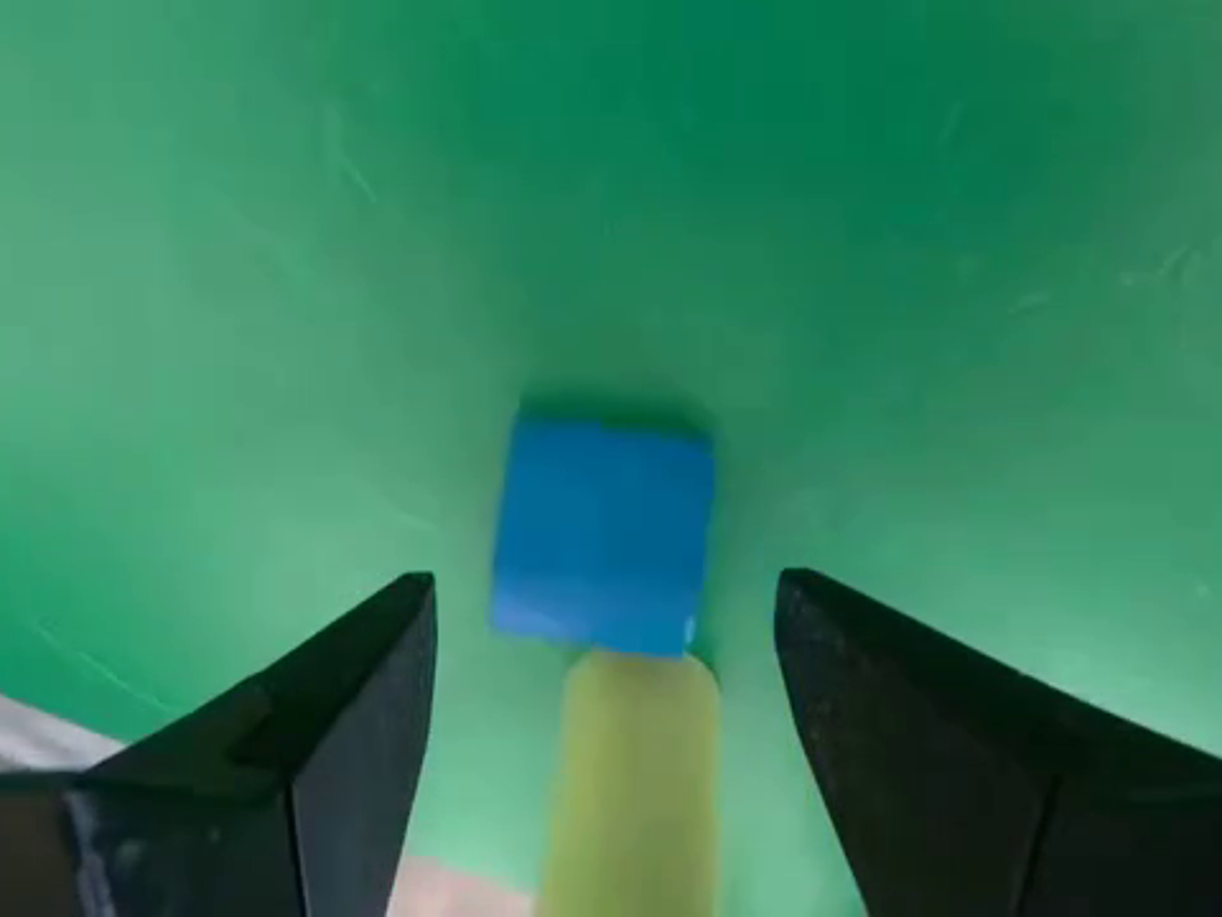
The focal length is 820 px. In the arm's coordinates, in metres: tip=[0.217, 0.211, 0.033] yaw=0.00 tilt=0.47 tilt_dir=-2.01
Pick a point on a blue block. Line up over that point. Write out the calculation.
Blue block: pixel (602, 533)
Spot straight below the gripper: (614, 536)
Error right in the picture ~ -0.002 m
Error up in the picture ~ -0.001 m
Picture right, in the arm's axes = (cos(yaw), sin(yaw)) = (cos(0.00), sin(0.00)) = (1.000, 0.000)
Picture up, in the arm's axes = (-sin(yaw), cos(yaw)) = (0.000, 1.000)
Move = error right * picture right + error up * picture up = -0.002 * (1.000, 0.000) + (-0.001) * (0.000, 1.000) = (-0.002, -0.001) m
Target = tip + move = (0.217, 0.211) + (-0.002, -0.001) = (0.215, 0.210) m
Distance to move = sqrt((-0.002)**2 + (-0.001)**2) = 0.002 m
Already lined up (within 0.02 m)? 0.002 < 0.02, so yes
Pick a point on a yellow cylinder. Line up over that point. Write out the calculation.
Yellow cylinder: pixel (635, 762)
Spot straight below the gripper: (614, 536)
Error right in the picture ~ 0.008 m
Error up in the picture ~ -0.036 m
Picture right, in the arm's axes = (cos(yaw), sin(yaw)) = (cos(0.00), sin(0.00)) = (1.000, 0.000)
Picture up, in the arm's axes = (-sin(yaw), cos(yaw)) = (0.000, 1.000)
Move = error right * picture right + error up * picture up = 0.008 * (1.000, 0.000) + (-0.036) * (0.000, 1.000) = (0.008, -0.036) m
Target = tip + move = (0.217, 0.211) + (0.008, -0.036) = (0.225, 0.175) m
Distance to move = sqrt(0.008**2 + (-0.036)**2) = 0.037 m
Already lined up (within 0.02 m)? 0.037 >= 0.02, so no
